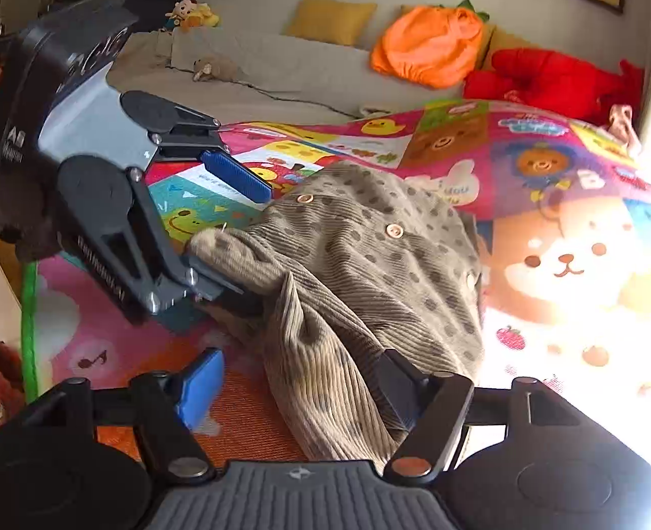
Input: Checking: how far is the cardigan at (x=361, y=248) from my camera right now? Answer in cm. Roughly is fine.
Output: 29
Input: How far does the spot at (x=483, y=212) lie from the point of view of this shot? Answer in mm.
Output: 514
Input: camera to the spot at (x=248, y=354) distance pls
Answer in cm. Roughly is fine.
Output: 22
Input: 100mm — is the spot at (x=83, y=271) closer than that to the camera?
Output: no
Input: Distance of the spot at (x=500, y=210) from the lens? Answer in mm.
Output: 499
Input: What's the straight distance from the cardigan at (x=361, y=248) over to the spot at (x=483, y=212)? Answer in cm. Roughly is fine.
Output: 31
